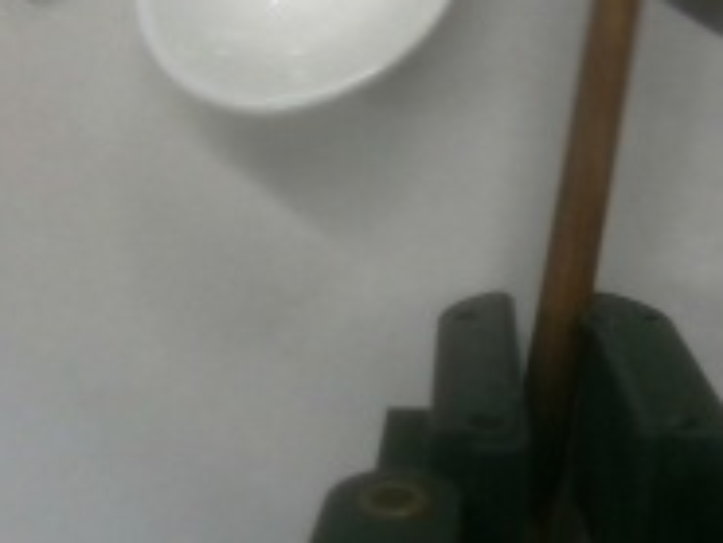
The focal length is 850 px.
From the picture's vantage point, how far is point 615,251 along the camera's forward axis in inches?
4.28

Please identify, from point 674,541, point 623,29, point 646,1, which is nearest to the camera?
point 674,541

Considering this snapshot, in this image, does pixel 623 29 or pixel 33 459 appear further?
pixel 33 459

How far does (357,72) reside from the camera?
96mm

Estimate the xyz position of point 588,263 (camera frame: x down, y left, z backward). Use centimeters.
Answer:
(-0.1, -2.4, -8.7)

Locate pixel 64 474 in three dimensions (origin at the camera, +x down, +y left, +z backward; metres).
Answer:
(0.030, 0.043, -0.130)

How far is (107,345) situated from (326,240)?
0.037m

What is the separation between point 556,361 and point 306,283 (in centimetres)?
4.6

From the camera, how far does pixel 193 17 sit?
0.348 feet

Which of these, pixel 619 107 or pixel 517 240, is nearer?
pixel 619 107

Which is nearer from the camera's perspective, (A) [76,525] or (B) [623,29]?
(B) [623,29]

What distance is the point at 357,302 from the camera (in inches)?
4.67

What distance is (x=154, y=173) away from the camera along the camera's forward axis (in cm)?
12.8

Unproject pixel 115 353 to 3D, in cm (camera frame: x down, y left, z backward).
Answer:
(1.2, 3.5, -12.9)

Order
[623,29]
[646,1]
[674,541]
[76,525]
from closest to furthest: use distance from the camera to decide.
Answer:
[674,541] → [623,29] → [646,1] → [76,525]

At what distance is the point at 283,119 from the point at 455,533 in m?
0.074

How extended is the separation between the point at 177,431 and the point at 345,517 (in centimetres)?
6.5

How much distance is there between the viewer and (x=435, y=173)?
0.381ft

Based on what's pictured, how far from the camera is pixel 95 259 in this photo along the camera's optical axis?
13.0cm

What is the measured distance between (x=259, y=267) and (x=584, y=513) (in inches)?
2.34

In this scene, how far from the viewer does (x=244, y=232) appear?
12.4 cm

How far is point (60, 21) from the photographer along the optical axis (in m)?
0.133

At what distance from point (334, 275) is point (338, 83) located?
0.032 m
